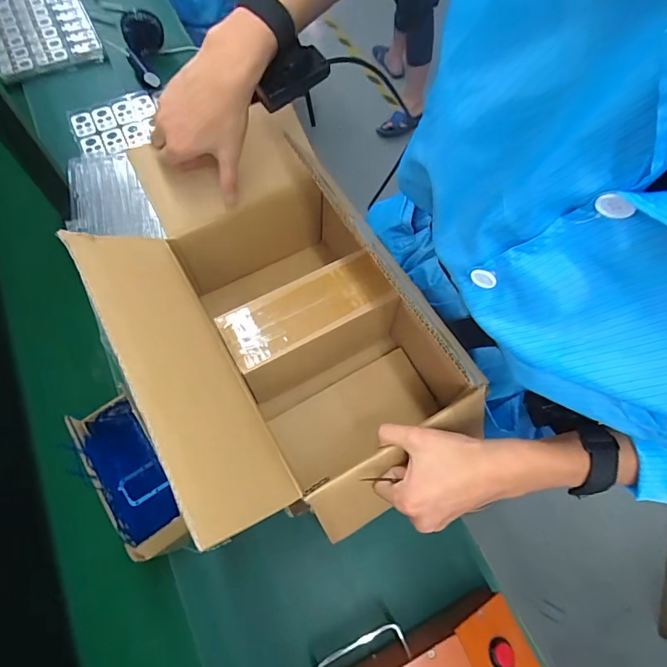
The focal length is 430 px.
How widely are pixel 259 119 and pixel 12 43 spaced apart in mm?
906

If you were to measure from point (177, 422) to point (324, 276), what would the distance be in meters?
0.221

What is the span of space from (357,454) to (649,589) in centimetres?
136.6

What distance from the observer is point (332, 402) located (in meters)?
0.516

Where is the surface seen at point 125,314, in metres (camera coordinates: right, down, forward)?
(-0.176, -0.016, 0.362)

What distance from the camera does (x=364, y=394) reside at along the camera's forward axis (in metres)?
0.521

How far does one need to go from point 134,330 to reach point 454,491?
298 millimetres

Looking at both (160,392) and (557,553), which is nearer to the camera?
(160,392)

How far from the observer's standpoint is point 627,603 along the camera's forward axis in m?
1.268

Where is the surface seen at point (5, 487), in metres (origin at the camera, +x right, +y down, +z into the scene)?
(-0.526, 0.247, 0.688)

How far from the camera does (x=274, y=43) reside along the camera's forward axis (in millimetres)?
356

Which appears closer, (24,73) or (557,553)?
(24,73)

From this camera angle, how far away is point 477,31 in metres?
0.237

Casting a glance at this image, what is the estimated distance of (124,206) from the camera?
0.752m

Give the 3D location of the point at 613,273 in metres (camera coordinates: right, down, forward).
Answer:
(0.173, -0.037, 0.265)

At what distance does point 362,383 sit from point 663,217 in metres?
0.362

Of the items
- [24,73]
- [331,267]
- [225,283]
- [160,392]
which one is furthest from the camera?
[24,73]

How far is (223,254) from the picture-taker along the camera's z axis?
0.535 m

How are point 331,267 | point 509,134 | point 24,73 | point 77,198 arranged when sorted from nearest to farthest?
point 509,134
point 331,267
point 77,198
point 24,73

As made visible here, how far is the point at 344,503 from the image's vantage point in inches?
15.44

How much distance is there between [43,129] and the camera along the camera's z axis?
0.862 m

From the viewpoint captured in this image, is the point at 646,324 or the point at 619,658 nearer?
the point at 646,324

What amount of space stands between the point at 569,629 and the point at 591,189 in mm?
1467
